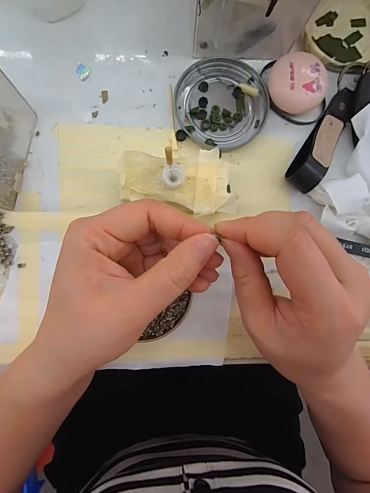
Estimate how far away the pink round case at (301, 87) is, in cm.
22.5
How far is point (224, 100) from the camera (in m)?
0.226
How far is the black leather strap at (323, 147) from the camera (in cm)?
22.3
